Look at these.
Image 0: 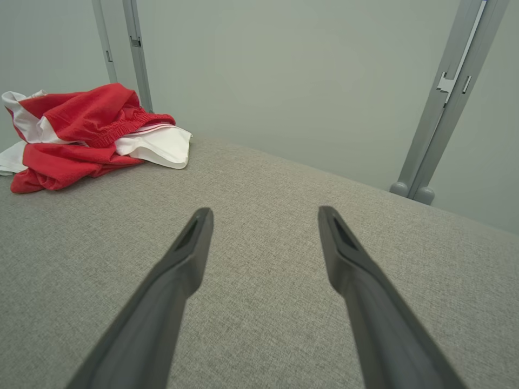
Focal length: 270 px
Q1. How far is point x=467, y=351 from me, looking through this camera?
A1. 0.187 meters.

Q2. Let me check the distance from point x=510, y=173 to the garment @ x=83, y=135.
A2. 0.763 meters.

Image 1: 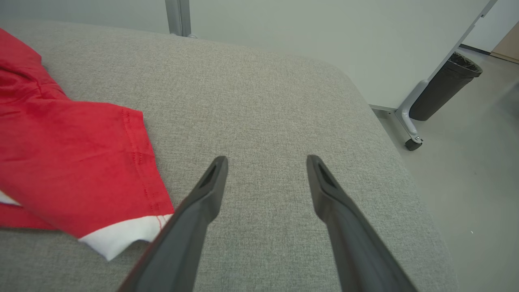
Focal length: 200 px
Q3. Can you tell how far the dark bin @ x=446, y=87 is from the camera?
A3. 1.001 meters.

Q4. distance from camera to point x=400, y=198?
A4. 0.217 meters.

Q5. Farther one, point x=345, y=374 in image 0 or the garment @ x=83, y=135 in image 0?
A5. The garment @ x=83, y=135 in image 0.

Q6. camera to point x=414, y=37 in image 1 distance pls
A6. 0.653 meters.

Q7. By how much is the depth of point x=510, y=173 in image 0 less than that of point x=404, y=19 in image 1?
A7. 0.084 meters.

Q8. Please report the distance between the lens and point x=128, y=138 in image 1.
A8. 0.170 meters.

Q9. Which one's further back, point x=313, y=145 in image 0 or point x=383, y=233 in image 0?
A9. Point x=313, y=145 in image 0.

